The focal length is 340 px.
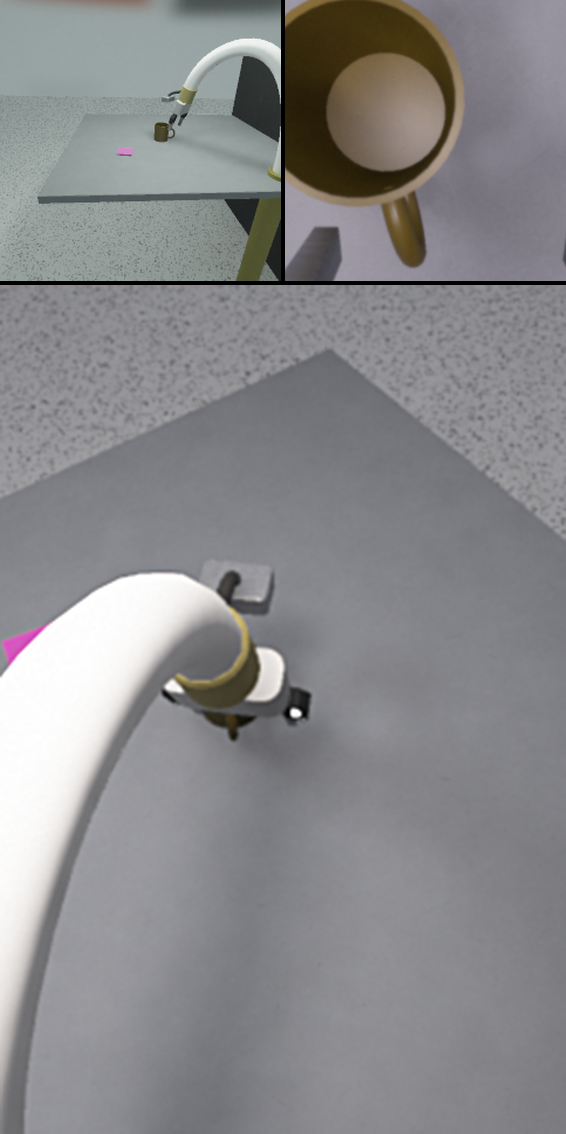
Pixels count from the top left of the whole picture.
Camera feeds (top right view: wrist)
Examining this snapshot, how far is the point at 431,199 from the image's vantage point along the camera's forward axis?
0.203 metres

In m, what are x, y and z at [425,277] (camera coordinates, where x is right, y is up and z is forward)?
(0.000, -0.082, 0.204)

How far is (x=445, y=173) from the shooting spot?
202mm

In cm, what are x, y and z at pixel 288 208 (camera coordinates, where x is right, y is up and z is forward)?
(-8.0, -4.1, 20.4)

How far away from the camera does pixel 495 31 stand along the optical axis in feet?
0.655

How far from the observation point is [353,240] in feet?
0.670

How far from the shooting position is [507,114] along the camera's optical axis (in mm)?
201

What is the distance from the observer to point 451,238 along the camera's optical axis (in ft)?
0.667

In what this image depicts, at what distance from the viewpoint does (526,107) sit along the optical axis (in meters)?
0.201

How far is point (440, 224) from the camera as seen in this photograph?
0.666ft

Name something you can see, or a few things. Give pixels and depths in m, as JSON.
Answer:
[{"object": "mug", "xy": [358, 106], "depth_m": 0.198}]
